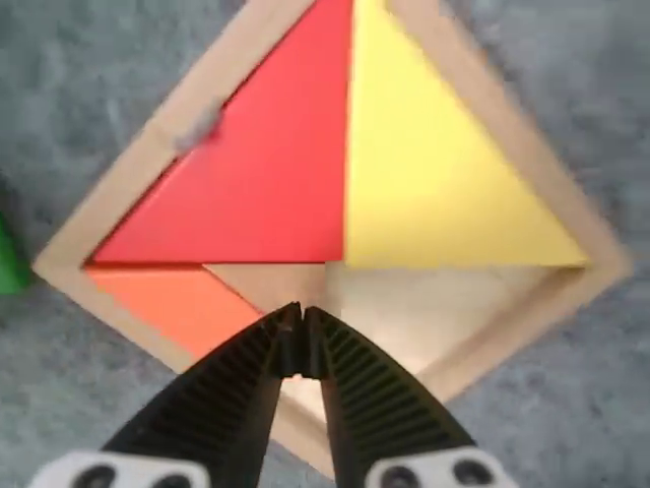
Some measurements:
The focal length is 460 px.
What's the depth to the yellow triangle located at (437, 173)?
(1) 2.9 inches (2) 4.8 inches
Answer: (2)
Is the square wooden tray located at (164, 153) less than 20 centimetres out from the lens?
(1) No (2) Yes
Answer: (2)
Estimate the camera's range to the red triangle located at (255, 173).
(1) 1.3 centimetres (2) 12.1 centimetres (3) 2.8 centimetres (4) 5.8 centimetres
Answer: (2)
